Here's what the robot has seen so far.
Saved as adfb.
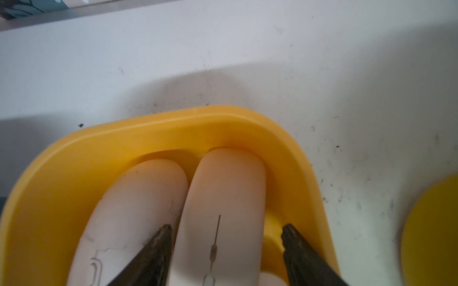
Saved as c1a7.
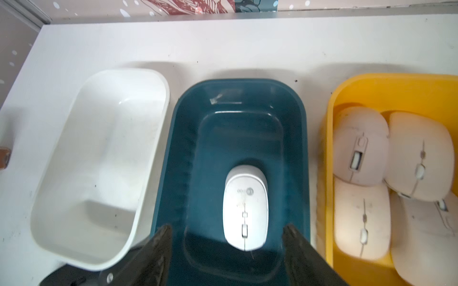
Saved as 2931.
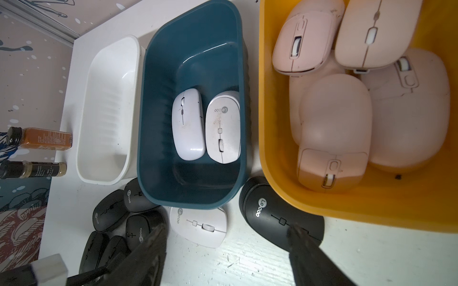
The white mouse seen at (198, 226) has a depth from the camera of 0.219 metres.
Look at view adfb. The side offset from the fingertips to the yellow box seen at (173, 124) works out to 0.032 metres left.
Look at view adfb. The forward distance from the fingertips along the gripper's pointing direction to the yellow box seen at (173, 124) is 0.023 metres.
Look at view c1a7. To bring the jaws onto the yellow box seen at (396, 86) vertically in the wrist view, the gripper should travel 0.058 metres up.
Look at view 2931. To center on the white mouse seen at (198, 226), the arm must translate left.
